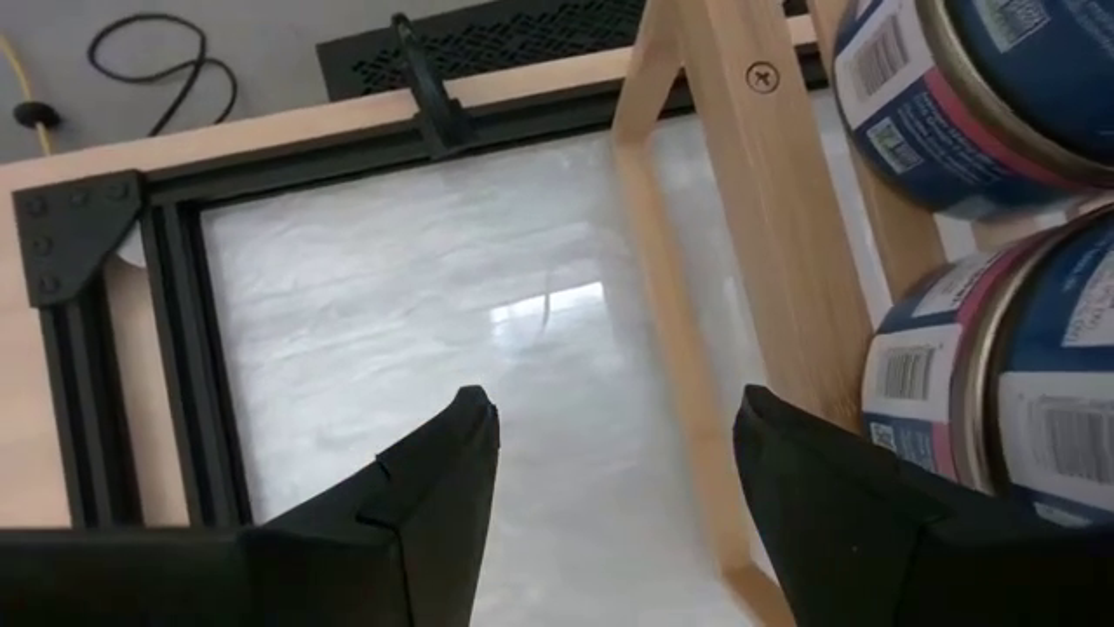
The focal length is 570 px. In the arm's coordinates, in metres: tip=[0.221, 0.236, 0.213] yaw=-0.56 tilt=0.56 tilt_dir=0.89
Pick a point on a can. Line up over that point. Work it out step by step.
Can: at (942, 136)
Where the gripper would land: (555, 430)
Error right in the picture ≈ 0.071 m
Error up in the picture ≈ 0.059 m
Picture right, in the arm's axes = (cos(yaw), sin(yaw)) = (cos(-0.56), sin(-0.56)) = (0.847, -0.531)
Picture up, in the arm's axes = (-sin(yaw), cos(yaw)) = (0.531, 0.847)
Move = error right × picture right + error up × picture up = 0.071 × (0.847, -0.531) + 0.059 × (0.531, 0.847) = (0.091, 0.012) m
Goal = tip + move = (0.221, 0.236) + (0.091, 0.012) = (0.312, 0.248) m
Distance to move = √(0.091² + 0.012²) = 0.092 m
Lined up already (within 0.02 m)? 0.092 ≥ 0.02, so no
